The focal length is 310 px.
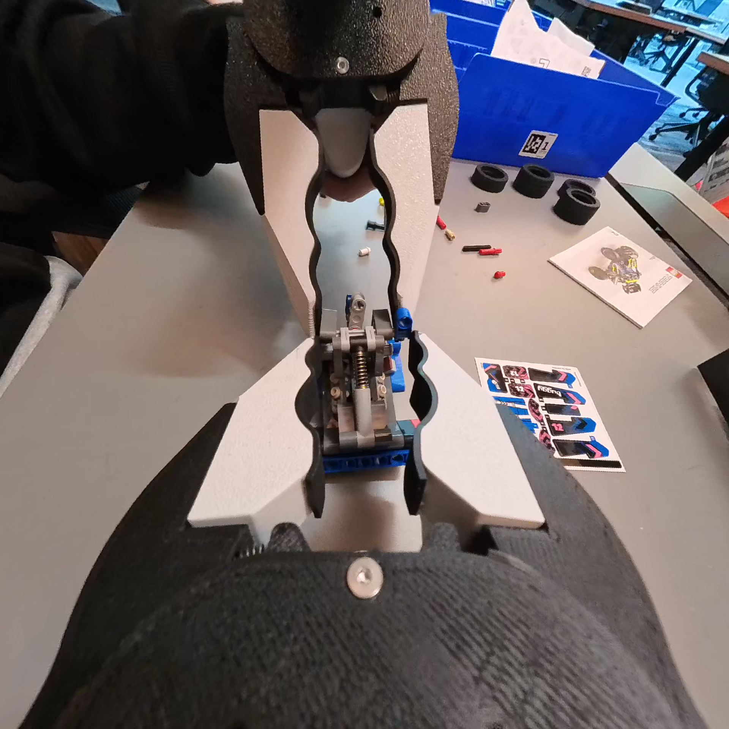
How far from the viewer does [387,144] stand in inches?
5.26

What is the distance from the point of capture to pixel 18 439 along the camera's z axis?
148mm

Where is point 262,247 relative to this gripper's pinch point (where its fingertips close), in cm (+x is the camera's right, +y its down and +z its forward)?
(-8.5, -8.3, 10.2)

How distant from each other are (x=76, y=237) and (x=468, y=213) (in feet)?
1.525

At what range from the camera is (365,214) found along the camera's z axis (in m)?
0.308

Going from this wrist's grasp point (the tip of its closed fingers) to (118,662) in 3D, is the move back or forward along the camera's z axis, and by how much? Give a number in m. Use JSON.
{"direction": "back", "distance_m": 0.112}

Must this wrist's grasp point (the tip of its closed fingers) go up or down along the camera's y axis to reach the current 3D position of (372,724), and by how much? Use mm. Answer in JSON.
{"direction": "down", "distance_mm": 58}

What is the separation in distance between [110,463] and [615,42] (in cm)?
394.2

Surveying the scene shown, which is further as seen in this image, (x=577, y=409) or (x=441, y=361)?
(x=577, y=409)

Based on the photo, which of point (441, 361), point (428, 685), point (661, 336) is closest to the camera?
point (428, 685)

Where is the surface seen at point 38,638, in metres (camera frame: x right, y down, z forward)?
(-0.121, 0.102, 0.113)

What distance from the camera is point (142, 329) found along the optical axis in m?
0.193

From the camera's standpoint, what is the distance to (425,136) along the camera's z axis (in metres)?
0.134

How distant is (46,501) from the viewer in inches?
5.37

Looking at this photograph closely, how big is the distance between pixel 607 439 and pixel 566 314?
117 mm

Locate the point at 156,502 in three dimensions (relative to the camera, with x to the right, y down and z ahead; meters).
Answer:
(-0.044, 0.029, 0.064)

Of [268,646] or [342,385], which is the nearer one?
[268,646]

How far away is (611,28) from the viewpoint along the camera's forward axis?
7.587ft

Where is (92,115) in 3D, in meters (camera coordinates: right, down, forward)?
(-0.188, -0.172, 0.211)

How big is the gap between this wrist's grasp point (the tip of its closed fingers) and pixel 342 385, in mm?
27

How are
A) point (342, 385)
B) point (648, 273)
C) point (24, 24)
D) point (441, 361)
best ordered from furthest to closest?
1. point (648, 273)
2. point (24, 24)
3. point (342, 385)
4. point (441, 361)

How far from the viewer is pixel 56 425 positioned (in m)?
0.154

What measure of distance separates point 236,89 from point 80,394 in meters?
0.168

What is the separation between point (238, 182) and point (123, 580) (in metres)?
0.340

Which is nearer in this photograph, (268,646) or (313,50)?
(268,646)

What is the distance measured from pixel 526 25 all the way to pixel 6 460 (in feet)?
2.473

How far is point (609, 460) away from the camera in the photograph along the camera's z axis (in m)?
0.197
